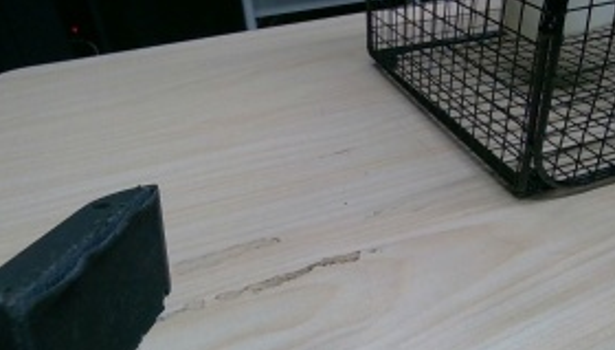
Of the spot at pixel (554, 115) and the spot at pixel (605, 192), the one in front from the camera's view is the spot at pixel (605, 192).
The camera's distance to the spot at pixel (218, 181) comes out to 0.28 meters.
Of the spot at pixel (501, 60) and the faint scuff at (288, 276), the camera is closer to the faint scuff at (288, 276).
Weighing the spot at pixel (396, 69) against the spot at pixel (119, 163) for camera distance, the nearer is the spot at pixel (119, 163).
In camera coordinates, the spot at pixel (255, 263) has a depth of 0.22 meters.
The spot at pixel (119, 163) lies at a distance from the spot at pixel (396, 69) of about 0.21 meters.
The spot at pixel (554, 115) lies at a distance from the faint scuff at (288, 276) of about 0.20 meters.
